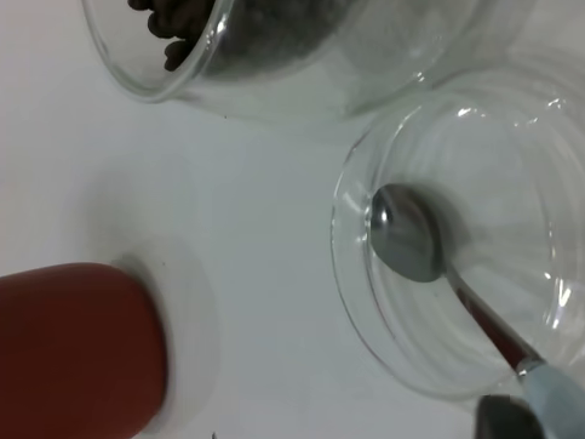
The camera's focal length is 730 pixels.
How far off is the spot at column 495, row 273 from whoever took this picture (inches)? Roughly 7.4 inches.
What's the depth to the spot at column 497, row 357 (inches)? 7.5 inches.
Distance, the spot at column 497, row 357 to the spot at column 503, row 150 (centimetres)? I'd say 5.3 centimetres.
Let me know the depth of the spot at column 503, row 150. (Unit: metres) Roughly 0.185 metres.
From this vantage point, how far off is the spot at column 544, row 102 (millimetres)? Estimated at 174 millimetres.
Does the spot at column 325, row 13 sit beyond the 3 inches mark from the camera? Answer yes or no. yes
